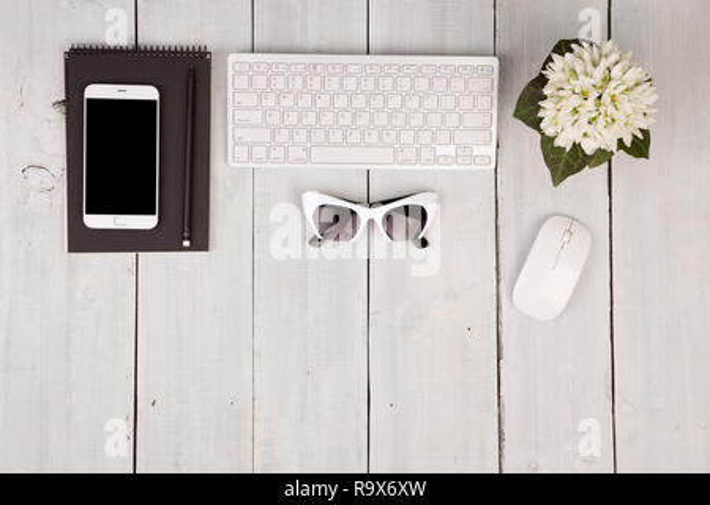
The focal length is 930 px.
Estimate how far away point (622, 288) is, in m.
0.989
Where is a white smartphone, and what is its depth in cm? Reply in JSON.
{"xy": [120, 157], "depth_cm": 96.0}
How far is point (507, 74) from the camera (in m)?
0.984
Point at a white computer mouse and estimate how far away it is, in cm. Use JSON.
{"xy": [553, 269], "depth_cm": 96.4}
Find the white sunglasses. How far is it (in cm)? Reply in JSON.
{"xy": [358, 215], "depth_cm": 96.9}
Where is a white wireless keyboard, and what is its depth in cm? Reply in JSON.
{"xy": [363, 111], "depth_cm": 97.8}
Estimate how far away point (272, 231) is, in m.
0.983
